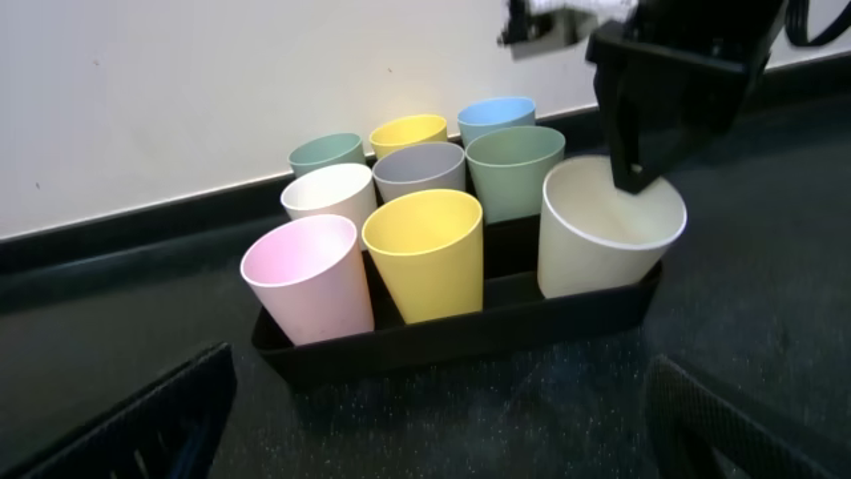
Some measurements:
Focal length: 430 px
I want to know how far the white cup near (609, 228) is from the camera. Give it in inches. 11
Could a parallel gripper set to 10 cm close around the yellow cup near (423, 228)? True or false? True.
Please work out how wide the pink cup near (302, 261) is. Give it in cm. 7
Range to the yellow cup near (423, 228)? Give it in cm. 30
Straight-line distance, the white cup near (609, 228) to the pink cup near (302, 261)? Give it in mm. 206
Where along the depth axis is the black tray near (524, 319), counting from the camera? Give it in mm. 265
